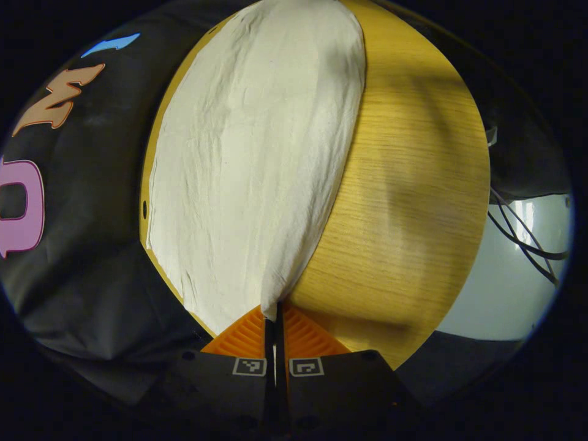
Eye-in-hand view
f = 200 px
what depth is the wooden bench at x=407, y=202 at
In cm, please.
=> 7.9 centimeters
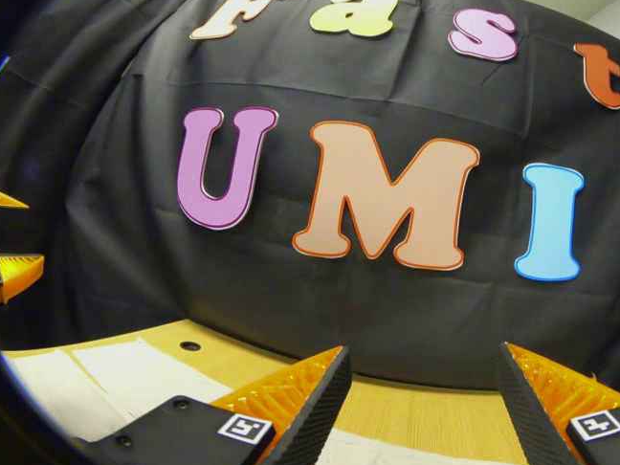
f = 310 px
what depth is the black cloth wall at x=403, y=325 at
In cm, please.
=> 58.2 centimeters
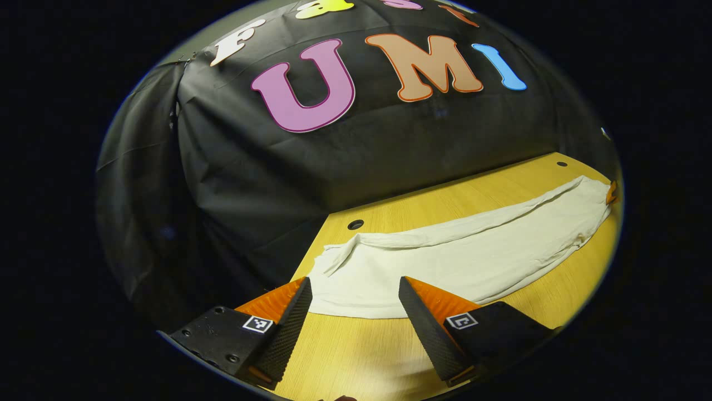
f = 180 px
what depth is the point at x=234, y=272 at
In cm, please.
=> 54.5 centimeters
